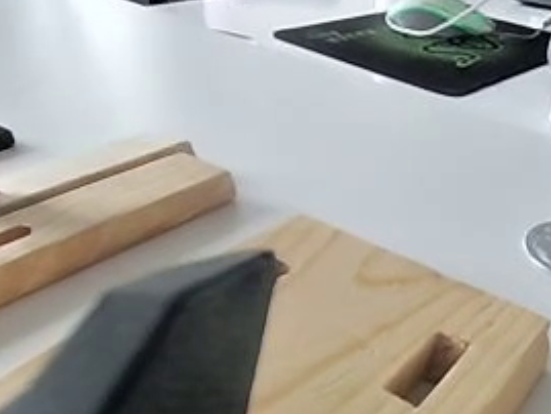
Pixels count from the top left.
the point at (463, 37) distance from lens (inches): 26.5
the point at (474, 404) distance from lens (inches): 7.3
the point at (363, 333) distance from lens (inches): 8.6
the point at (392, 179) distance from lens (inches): 15.0
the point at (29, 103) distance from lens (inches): 19.3
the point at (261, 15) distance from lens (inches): 29.3
